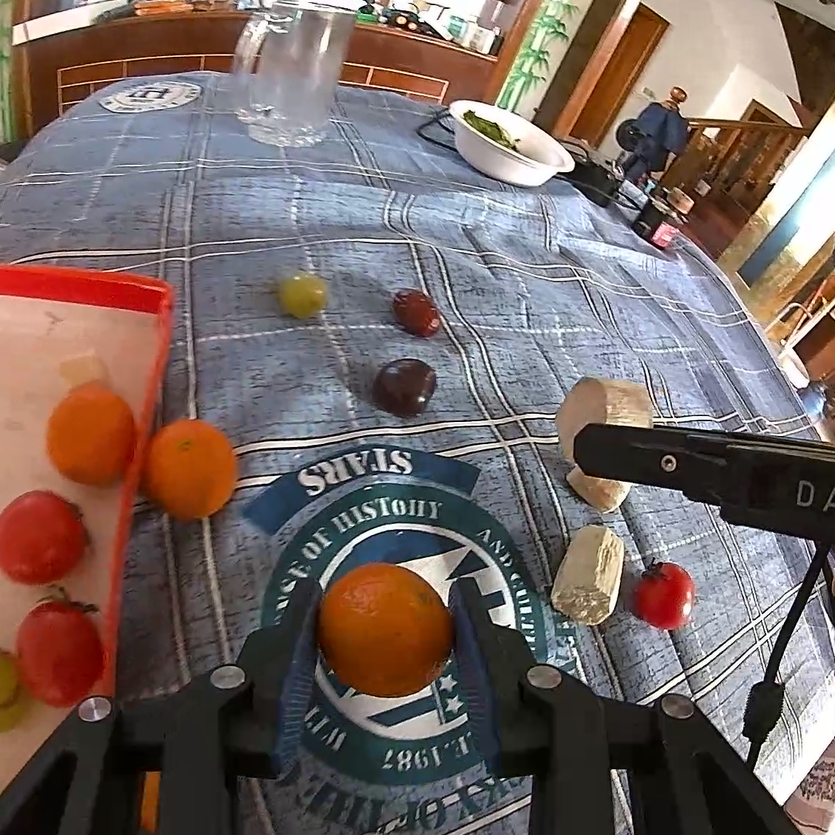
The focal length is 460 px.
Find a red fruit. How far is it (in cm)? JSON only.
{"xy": [417, 312], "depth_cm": 23.3}
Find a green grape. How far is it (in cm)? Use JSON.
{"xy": [302, 294], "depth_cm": 21.5}
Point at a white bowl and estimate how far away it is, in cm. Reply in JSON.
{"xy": [511, 141], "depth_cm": 41.3}
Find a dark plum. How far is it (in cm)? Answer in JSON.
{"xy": [404, 386], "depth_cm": 19.8}
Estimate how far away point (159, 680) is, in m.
0.127
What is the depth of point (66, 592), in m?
0.121
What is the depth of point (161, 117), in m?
0.319
